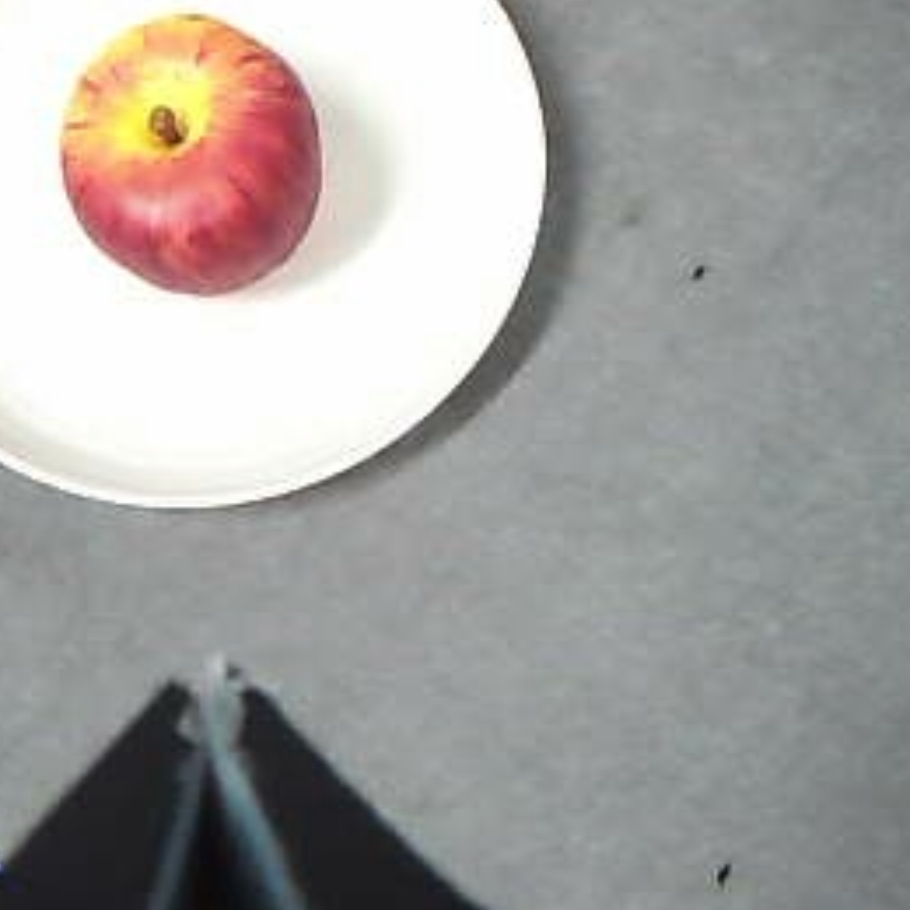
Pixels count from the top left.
Prompt: Could you work out the distance between the apple at column 187, row 134 and the plate at column 103, row 383 (millimetres)?
Response: Measured in 3D, the distance from the apple at column 187, row 134 to the plate at column 103, row 383 is 80 millimetres.

Prompt: How wide do my fingers need to spread to hold the apple (millimetres)?
Response: Width-wise, the apple comes in at 70 millimetres.

Prompt: the depth at the plate at column 103, row 383 (millimetres)?
Response: The plate at column 103, row 383 sits 450 millimetres from the camera.

